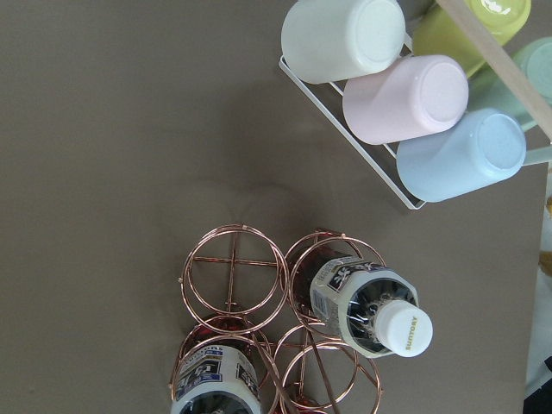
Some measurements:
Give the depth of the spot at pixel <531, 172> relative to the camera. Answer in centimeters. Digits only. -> 49.3
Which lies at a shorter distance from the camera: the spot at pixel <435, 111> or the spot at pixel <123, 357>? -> spot at pixel <435, 111>
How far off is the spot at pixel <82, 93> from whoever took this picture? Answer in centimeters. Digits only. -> 41.6
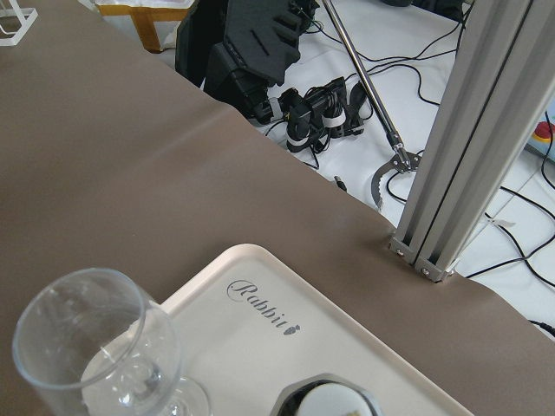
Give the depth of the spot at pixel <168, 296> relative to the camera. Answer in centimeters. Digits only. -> 42.6
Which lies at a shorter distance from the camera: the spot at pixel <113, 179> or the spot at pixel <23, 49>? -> spot at pixel <113, 179>
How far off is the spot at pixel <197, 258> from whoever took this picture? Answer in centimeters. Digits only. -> 45.5
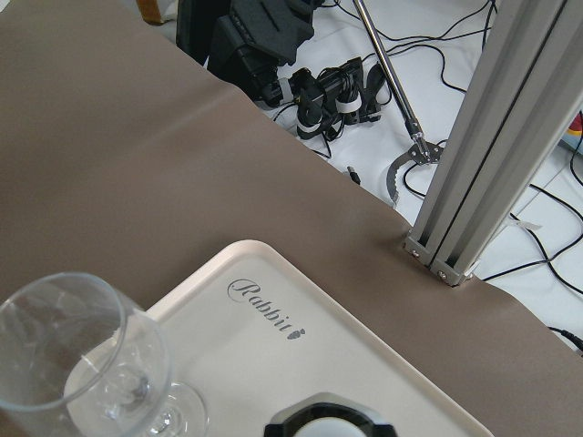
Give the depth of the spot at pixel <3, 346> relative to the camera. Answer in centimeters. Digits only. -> 18.7
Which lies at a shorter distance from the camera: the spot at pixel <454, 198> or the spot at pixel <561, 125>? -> spot at pixel <561, 125>
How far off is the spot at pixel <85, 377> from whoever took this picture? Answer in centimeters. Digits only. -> 21.4
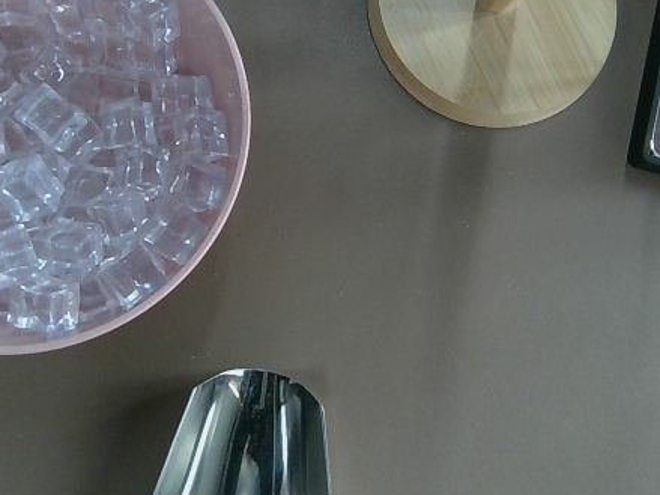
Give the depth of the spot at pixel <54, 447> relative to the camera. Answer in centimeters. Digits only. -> 36.9
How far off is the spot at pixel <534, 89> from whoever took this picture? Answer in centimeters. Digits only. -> 40.0
